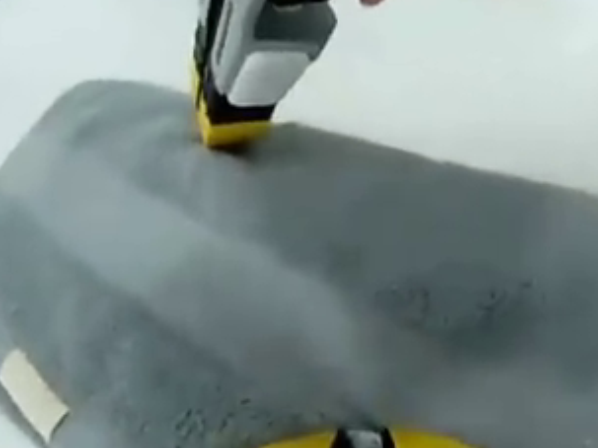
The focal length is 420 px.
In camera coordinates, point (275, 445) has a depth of 9.6 centimetres.
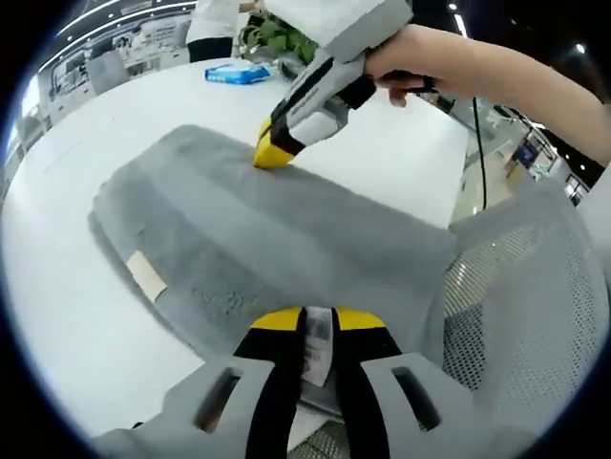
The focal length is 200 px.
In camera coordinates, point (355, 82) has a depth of 9.8 centimetres.
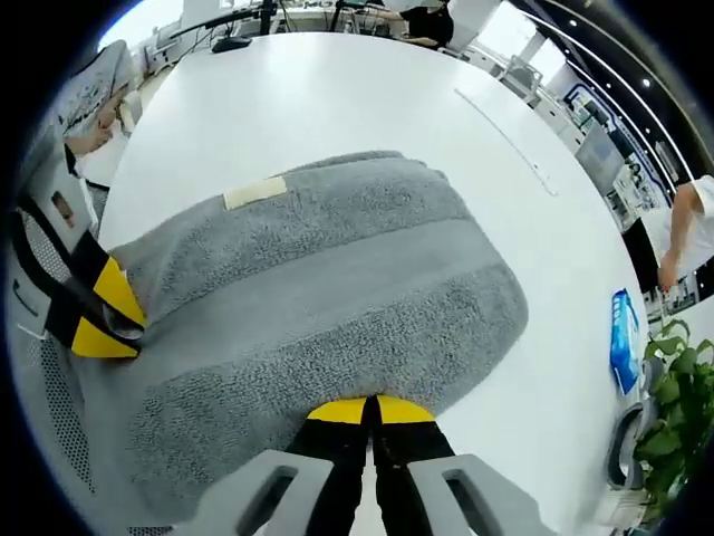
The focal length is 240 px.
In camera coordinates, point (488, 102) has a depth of 37.2 centimetres.
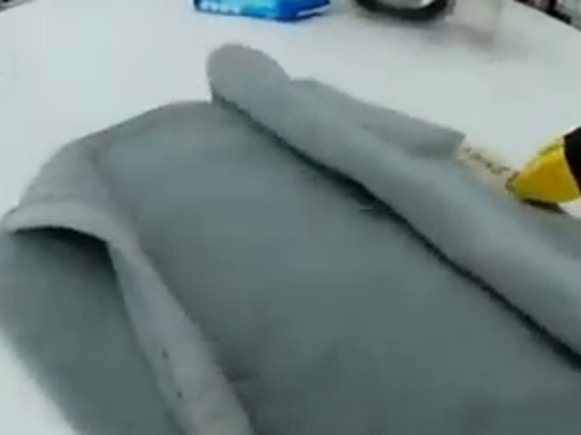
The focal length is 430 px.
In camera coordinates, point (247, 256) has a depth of 16.5 centimetres.
